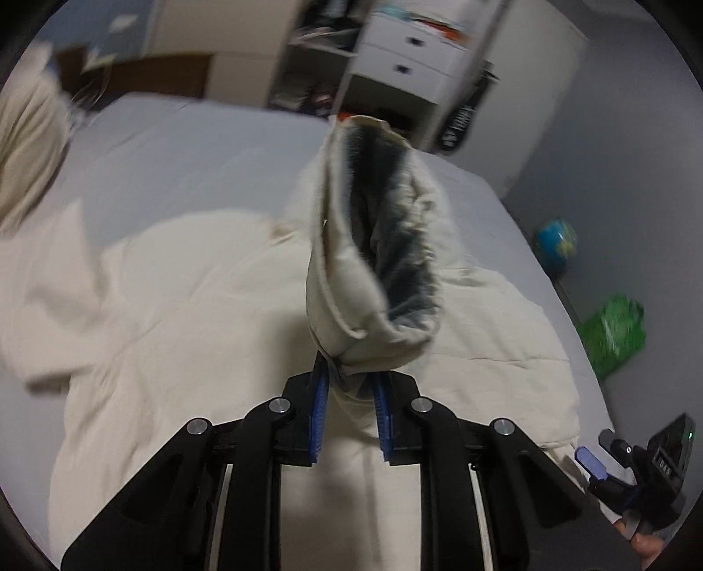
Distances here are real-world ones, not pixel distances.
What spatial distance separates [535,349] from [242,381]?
33.5 centimetres

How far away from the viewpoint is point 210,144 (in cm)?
45.9

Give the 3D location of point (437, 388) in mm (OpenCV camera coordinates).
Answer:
(76, 89, 221)

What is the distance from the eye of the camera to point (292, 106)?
1.403m

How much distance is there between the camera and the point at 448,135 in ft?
5.399

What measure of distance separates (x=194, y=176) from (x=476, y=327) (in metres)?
0.470

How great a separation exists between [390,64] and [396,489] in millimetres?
1607

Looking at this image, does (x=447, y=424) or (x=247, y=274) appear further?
(x=247, y=274)

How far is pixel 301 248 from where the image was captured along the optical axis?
282 mm

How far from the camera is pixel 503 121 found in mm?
1559

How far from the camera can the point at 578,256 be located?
49.14 inches

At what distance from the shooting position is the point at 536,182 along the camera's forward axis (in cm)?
165.0

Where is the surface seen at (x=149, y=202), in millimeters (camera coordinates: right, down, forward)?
(-288, -123, 291)

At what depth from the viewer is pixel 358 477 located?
0.161 metres

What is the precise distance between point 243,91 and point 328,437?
1566mm

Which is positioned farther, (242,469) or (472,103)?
(472,103)

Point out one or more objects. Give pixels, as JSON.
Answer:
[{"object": "sleeve cuff", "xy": [374, 246]}]

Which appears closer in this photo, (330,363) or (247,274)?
(330,363)
